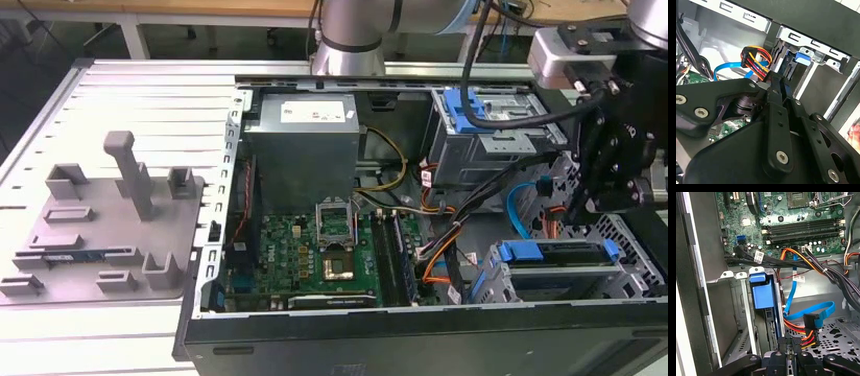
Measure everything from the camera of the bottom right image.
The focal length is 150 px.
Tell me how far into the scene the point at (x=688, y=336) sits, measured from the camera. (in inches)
around 6.6 in
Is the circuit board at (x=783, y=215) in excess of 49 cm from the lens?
no
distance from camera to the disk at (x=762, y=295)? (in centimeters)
around 17.6 cm
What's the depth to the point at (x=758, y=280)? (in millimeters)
around 170 mm
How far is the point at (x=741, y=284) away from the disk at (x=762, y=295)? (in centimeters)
around 16.5 cm
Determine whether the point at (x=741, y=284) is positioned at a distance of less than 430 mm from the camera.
yes
